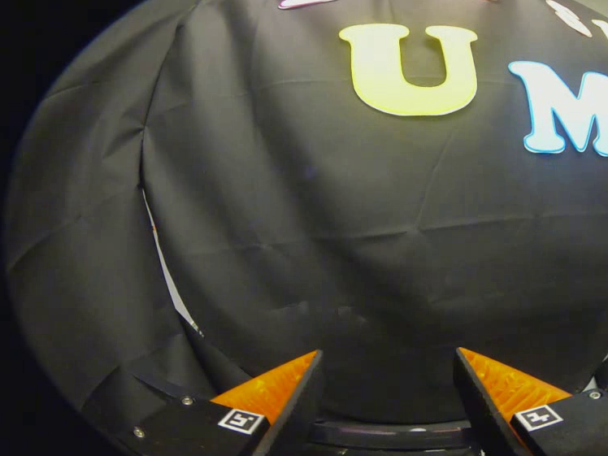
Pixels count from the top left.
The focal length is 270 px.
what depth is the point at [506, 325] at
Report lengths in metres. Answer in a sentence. Seen from the camera, the point at [506, 325] lies at a depth of 0.49 meters.
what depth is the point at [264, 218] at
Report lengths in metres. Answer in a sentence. Seen from the camera, the point at [264, 218] lies at a depth of 0.55 meters.
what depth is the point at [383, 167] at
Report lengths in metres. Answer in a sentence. Seen from the camera, the point at [383, 167] lies at a depth of 0.50 meters.
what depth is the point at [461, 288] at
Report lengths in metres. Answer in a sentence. Seen from the camera, the point at [461, 288] lies at a depth of 0.50 meters.
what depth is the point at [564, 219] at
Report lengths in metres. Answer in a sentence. Seen from the camera, the point at [564, 219] lies at a depth of 0.40 meters.
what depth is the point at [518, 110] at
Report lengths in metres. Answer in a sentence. Seen from the camera, the point at [518, 110] lies at a depth of 0.40 meters.
